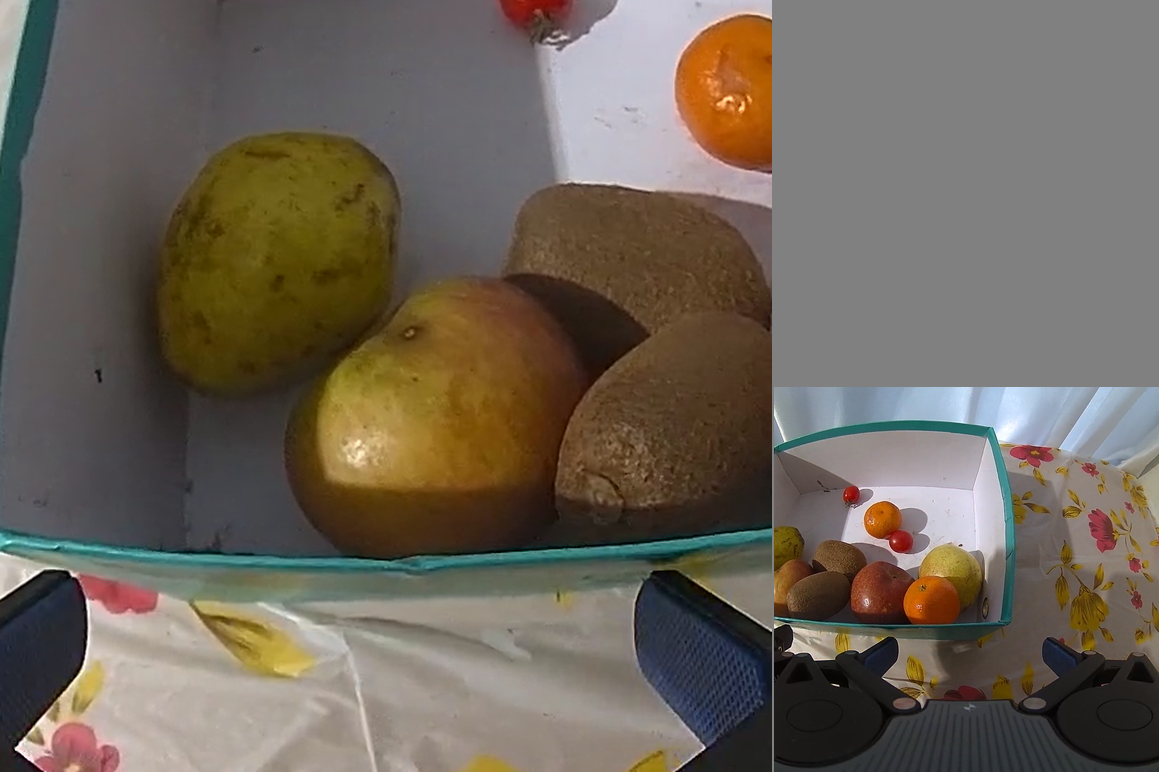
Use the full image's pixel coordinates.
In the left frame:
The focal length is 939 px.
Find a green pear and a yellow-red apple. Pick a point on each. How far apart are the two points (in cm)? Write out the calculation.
Green pear: at (278, 263), depth ≈ 21.4 cm
Yellow-red apple: at (437, 430), depth ≈ 18.3 cm
Difference across the image ≈ 4.9 cm
Depth difference = 21.4 - 18.3 = 3.1 cm
Distance = sqrt(difference across the image^2 + depth difference^2) = sqrt(4.9^2 + 3.1^2) = 5.8 cm
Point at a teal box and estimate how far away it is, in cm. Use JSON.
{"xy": [29, 131], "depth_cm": 18.4}
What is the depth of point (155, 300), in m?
0.25
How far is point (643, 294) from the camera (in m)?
0.21
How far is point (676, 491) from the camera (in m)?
0.16
